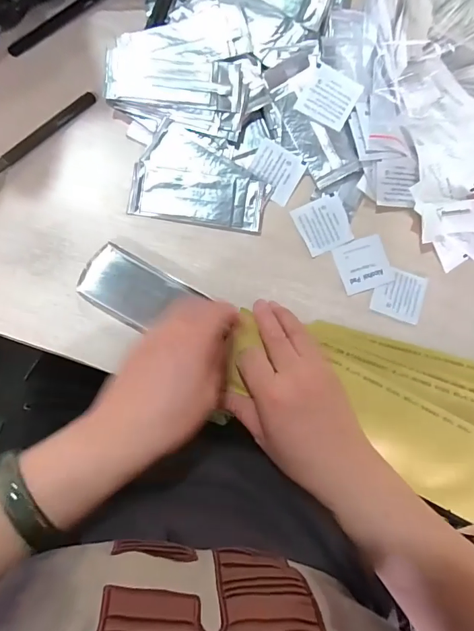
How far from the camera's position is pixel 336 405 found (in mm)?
289

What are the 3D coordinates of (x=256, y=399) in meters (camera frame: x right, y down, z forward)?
(0.015, 0.063, 0.303)

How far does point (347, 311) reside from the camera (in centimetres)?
38.4

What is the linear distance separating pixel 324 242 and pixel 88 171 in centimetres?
23.0

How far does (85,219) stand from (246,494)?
26.8 cm

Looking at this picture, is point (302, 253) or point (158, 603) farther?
point (302, 253)

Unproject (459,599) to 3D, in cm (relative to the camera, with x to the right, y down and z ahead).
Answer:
(13.7, 17.5, 25.5)

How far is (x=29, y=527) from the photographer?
0.767 feet

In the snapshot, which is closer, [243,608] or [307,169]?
[243,608]

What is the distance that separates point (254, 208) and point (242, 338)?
0.12m

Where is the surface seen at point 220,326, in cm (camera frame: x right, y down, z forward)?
(-1.2, 0.8, 29.7)

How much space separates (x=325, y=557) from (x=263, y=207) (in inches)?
11.72

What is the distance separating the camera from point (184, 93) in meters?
0.36

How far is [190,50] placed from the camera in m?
0.37

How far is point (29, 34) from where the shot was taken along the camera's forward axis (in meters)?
0.37

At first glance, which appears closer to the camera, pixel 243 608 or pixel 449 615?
pixel 243 608

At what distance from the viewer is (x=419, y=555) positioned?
26.7 centimetres

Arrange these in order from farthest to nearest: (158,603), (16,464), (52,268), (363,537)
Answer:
(52,268) > (363,537) > (16,464) > (158,603)

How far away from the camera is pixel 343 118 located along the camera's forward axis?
14.83 inches

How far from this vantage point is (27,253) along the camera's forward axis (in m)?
0.35

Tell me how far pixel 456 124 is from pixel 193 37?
0.26 meters

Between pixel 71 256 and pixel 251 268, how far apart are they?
0.16 metres

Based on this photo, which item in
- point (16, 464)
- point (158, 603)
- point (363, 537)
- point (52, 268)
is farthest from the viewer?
point (52, 268)
